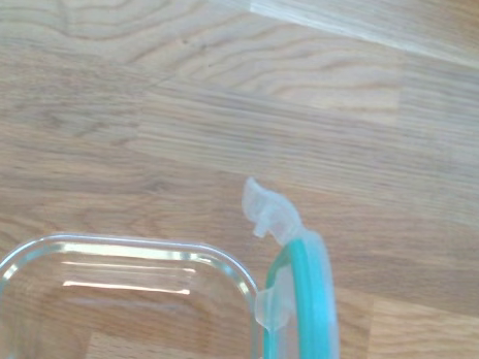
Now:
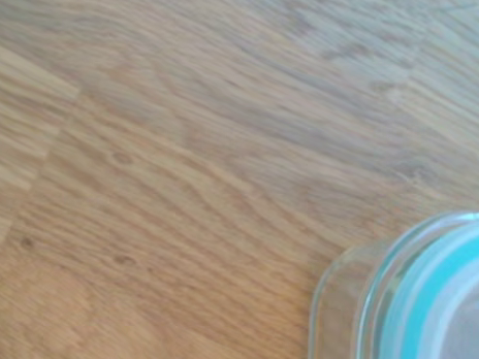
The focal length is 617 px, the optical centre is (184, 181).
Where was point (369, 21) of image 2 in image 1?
[101, 107]
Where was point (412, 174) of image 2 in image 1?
[155, 189]
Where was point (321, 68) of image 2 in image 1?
[76, 143]
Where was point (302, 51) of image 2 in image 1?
[60, 136]
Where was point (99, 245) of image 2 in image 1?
out of view
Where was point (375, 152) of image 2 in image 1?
[125, 182]
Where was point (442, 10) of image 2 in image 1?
[152, 85]
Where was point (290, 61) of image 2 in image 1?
[54, 144]
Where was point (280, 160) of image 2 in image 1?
[60, 203]
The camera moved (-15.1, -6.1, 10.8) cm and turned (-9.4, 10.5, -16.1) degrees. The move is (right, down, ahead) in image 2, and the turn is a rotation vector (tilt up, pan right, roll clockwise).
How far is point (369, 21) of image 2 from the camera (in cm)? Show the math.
In image 1: (101, 107)
Lens distortion: small
Without the rotation = (101, 107) rotated by (9.4, -10.5, 16.1) degrees = (19, -42)
Shift in x = 19 - 369 = -350 px
Pixels from centre = 19 - 184 = -165 px
Depth = (focal length × move right - pixels from centre × move ahead) / shift = (617 × (-15.1) - (-165) × 10.8) / (-350) = (-9316.7 - (-1782)) / (-350) = -7534.7 / (-350) = 21.5 cm
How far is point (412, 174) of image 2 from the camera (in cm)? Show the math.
In image 1: (155, 189)
Lens distortion: small
Without the rotation = (155, 189) rotated by (9.4, -10.5, 16.1) degrees = (53, 62)
Shift in x = 53 - 412 = -359 px
Pixels from centre = 53 - 184 = -131 px
Depth = (focal length × move right - pixels from centre × move ahead) / shift = (617 × (-15.1) - (-131) × 10.8) / (-359) = (-9316.7 - (-1414.8)) / (-359) = -7901.9 / (-359) = 22.0 cm
